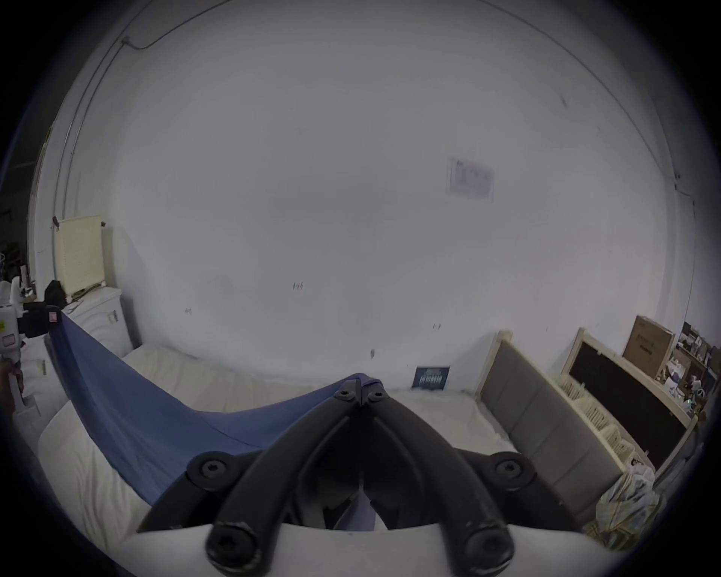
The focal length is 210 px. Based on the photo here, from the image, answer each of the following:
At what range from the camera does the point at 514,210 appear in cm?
73.9

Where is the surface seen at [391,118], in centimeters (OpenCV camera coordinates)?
(12.2, -66.2, 65.0)

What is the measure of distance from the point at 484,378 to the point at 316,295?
88.9 cm

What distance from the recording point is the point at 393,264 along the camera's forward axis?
811 mm

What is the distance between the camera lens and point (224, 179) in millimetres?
711

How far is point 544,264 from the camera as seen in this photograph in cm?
79.9

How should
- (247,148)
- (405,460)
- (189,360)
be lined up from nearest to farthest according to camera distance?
(405,460) < (247,148) < (189,360)

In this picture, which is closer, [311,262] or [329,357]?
[311,262]

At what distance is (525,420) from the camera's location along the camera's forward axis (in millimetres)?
511

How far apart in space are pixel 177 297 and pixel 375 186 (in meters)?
1.112

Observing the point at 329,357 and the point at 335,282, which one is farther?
the point at 329,357

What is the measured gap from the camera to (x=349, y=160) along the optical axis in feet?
2.310

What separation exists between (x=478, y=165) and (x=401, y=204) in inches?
15.20

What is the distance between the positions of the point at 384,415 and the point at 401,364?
3.019 ft

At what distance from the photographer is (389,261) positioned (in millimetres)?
808

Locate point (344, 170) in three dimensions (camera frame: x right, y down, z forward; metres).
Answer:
(-0.057, -0.441, 0.715)

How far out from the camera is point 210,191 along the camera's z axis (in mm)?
723

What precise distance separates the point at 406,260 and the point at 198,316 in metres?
1.040

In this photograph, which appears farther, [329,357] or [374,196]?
[329,357]

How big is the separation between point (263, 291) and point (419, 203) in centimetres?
72.1

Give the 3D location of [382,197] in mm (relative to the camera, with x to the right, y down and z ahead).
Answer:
(81, -339, 743)

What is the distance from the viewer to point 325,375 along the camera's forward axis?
3.101 ft

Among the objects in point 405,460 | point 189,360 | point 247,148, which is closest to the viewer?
point 405,460
